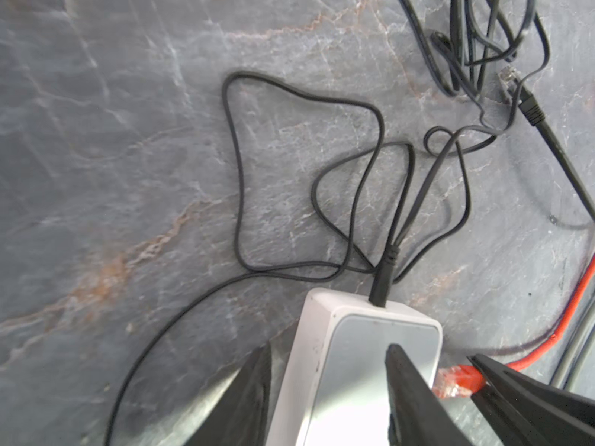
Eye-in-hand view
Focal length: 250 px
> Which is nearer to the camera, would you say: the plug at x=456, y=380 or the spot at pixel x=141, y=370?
The spot at pixel x=141, y=370.
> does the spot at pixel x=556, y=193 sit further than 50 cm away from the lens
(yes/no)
No.
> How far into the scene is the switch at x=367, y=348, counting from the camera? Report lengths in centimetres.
About 9.8 cm.
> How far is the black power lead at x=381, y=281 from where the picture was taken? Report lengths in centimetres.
About 11.1 cm.
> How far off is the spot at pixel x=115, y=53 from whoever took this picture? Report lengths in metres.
About 0.080 m.
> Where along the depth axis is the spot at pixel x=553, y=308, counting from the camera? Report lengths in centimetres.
About 21.4 cm.
